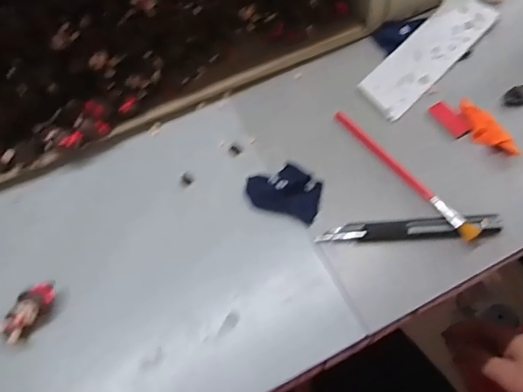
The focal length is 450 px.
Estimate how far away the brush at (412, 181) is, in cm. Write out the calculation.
Opposite edges: (334, 117), (476, 238)
Real size across the view ≈ 16.3 cm
Size in pixels = sqrt((476 - 334)^2 + (238 - 117)^2) = 187 px
Distance from the camera = focal length * real size / size in pixels = 450 * 16.3 / 187 = 39.2 cm
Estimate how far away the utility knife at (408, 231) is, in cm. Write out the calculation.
Opposite edges: (321, 235), (501, 224)
Real size across the view ≈ 14.6 cm
Size in pixels = sqrt((501 - 321)^2 + (235 - 224)^2) = 180 px
Distance from the camera = focal length * real size / size in pixels = 450 * 14.6 / 180 = 36.5 cm
